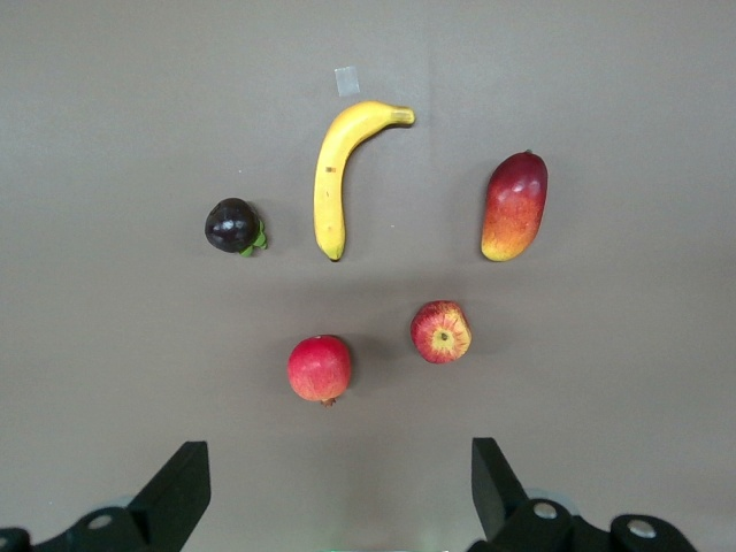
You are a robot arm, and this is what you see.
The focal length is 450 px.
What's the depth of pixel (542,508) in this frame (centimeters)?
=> 10.6
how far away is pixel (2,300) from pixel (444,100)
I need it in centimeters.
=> 62.2
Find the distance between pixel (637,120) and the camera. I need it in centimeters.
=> 49.5
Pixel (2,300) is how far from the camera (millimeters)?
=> 587
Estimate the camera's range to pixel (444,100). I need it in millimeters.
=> 501
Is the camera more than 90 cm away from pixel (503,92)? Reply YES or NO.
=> NO.
